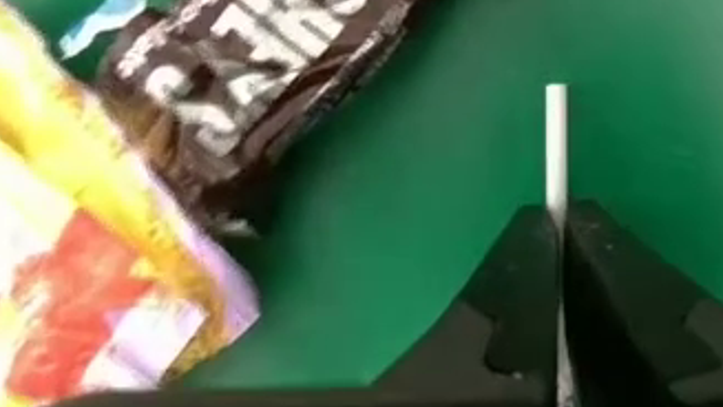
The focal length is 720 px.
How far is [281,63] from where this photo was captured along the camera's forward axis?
0.100 meters

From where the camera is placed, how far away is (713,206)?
0.335ft

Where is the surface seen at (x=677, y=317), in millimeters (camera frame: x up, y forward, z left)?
(-11, 68, -31)

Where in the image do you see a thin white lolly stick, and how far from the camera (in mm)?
(556, 149), 107 mm

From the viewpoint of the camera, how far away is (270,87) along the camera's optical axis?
10.0 centimetres

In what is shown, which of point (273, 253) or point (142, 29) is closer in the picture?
point (142, 29)

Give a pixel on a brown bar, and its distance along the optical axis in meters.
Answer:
(255, 76), 0.100 meters

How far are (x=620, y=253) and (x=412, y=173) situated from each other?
0.041 meters

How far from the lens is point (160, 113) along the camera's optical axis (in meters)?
0.103

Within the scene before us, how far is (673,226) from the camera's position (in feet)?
0.343

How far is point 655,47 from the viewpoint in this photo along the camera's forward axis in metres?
0.101

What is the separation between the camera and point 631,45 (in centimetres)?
10.2

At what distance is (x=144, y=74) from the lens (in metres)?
0.102

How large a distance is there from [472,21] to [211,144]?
0.043m

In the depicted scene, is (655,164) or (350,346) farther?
(350,346)

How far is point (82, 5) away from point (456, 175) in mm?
70

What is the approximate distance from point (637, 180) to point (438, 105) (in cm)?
3.3

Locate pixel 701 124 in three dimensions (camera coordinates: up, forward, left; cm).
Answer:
(1.1, 10.1, -5.0)
